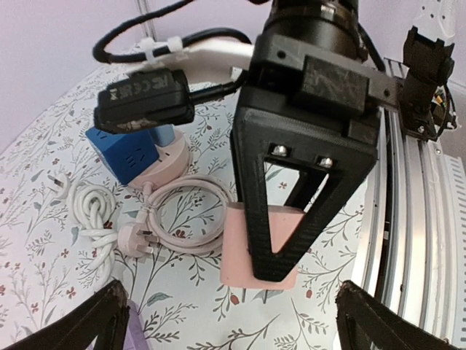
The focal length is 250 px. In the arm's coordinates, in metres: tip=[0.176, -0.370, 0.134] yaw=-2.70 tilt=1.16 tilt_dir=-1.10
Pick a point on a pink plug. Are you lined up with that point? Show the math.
Pink plug: at (135, 240)
Spot straight below the gripper: (242, 328)
Error right in the image: about -0.106 m
Error up in the image: about 0.079 m
Image right, in the arm's axes = (cos(yaw), sin(yaw)) = (cos(-2.70), sin(-2.70)) = (-0.904, -0.427)
Image up, in the arm's axes = (-sin(yaw), cos(yaw)) = (0.427, -0.904)
Move = error right * image right + error up * image up = -0.106 * (-0.904, -0.427) + 0.079 * (0.427, -0.904) = (0.130, -0.026) m
New position = tip + move = (0.176, -0.370) + (0.130, -0.026) = (0.306, -0.396) m
Length of the move = sqrt(0.130^2 + (-0.026)^2) = 0.133 m
Lined up (within 0.02 m)? 0.133 >= 0.02, so no
